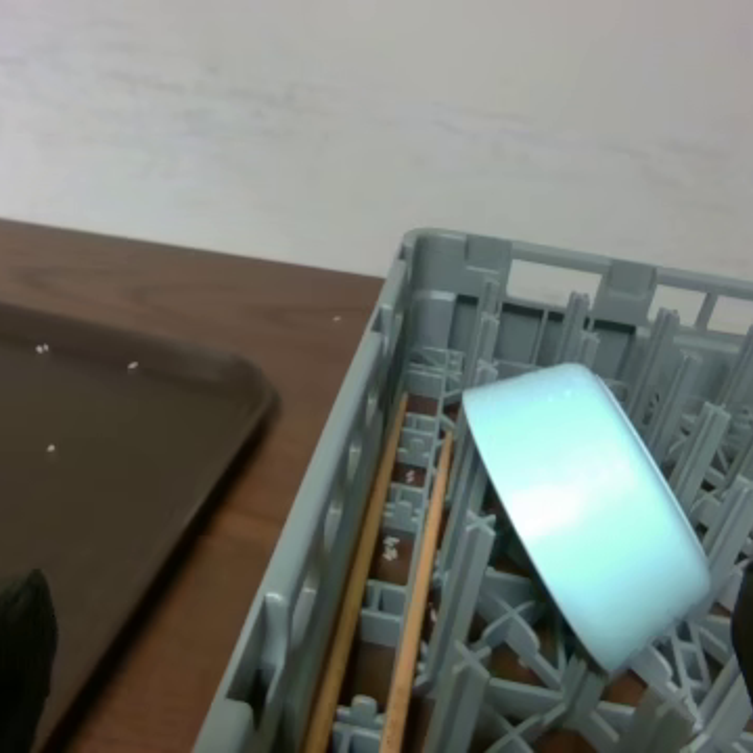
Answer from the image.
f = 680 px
The large brown serving tray at [63, 459]: nearer than 200 mm to the end effector's fingertips? Yes or no?
Answer: no
Teleop check — nudging the hand 50 mm forward, would it still be short of the white bowl at [607, 534]? Yes or no?
Answer: yes
Is the white bowl at [607, 534] leftward or rightward of the gripper?
Answer: right
